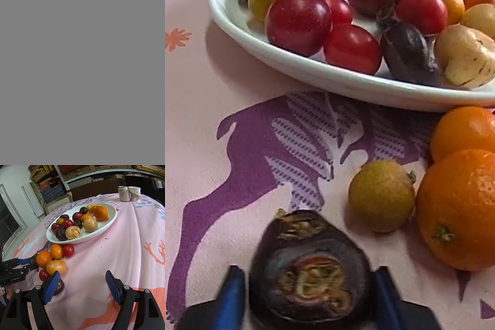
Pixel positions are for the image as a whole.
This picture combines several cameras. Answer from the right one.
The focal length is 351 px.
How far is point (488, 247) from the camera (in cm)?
10.6
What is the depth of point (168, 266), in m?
0.130
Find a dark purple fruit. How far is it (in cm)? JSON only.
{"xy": [309, 276], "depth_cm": 11.0}
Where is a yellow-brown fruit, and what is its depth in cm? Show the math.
Location: (380, 194)
Endpoints: (381, 158), (381, 233)
Size in the image = 233 - 158 = 75 px
Real size: about 2.9 cm
Distance = focal length * real size / size in the image = 351 * 2.9 / 75 = 13.6 cm
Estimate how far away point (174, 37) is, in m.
0.228
